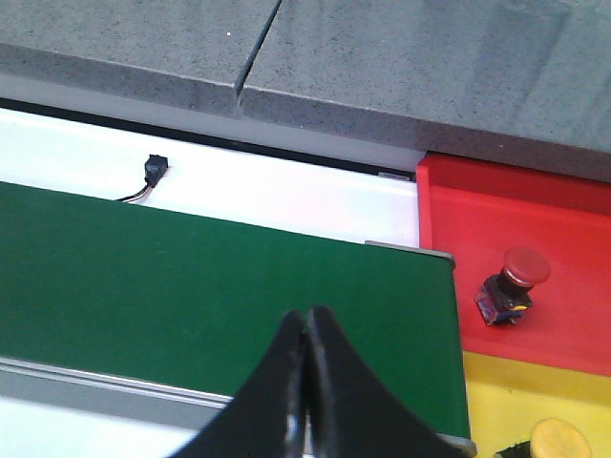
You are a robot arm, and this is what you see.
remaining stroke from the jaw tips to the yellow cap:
0.135 m
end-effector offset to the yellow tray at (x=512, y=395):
Right by 0.170 m, then down by 0.207 m, then forward by 0.222 m
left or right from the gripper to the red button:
Right
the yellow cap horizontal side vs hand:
Right
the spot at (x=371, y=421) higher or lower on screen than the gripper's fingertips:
Lower
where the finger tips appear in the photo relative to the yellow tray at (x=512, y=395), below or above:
Above
